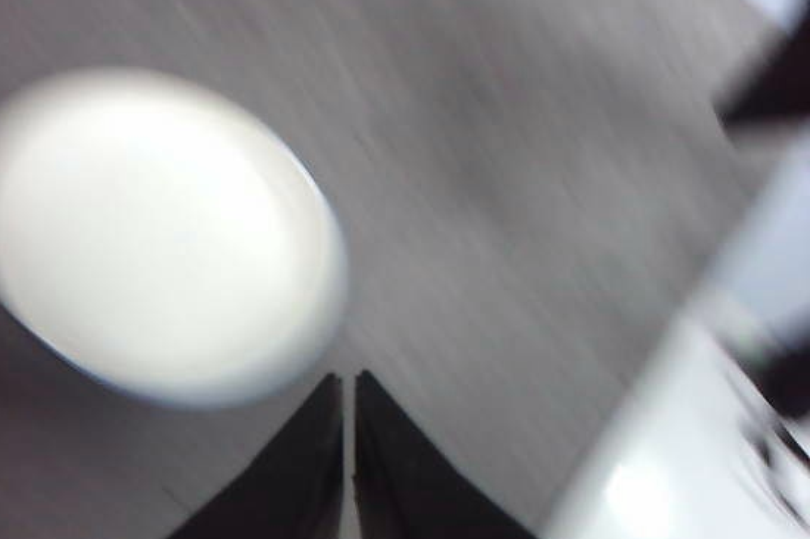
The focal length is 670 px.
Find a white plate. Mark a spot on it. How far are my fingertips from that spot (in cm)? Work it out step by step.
Where the fingertips would meet: at (355, 392), depth ≈ 12.3 cm
White plate: at (148, 231), depth ≈ 40.3 cm
Forward = object depth − fingertip depth = 40.3 − 12.3 = 28.0 cm
Right of the fingertips ≈ -12.3 cm
Down from the fingertips ≈ -3.0 cm
Total distance = √(forward² + right² + down²) = √(28.0² + (-12.3)² + (-3.0)²) = 30.7 cm
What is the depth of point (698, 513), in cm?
44.1
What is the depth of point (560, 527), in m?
0.409
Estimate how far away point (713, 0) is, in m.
0.834
